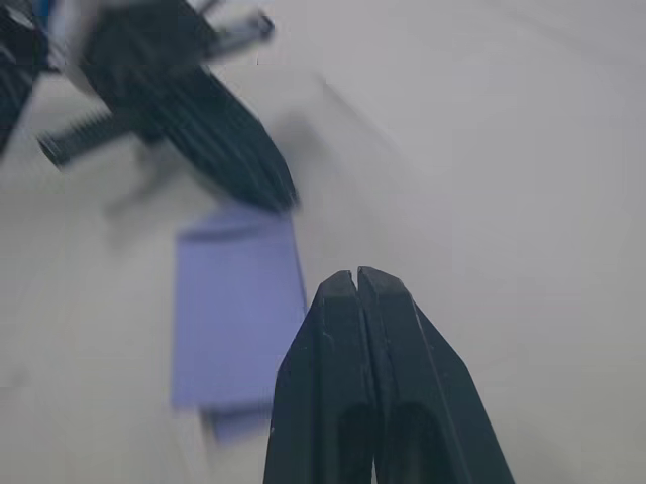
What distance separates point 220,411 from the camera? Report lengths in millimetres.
It's about 130 millimetres away.
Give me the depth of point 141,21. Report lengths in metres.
0.151 metres from the camera.
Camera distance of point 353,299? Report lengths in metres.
Estimated at 0.075 metres.
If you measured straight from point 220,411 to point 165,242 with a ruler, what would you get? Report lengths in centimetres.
That's roughly 8.5 centimetres.
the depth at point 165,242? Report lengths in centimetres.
18.1 centimetres from the camera.
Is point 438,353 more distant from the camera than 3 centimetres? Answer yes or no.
yes
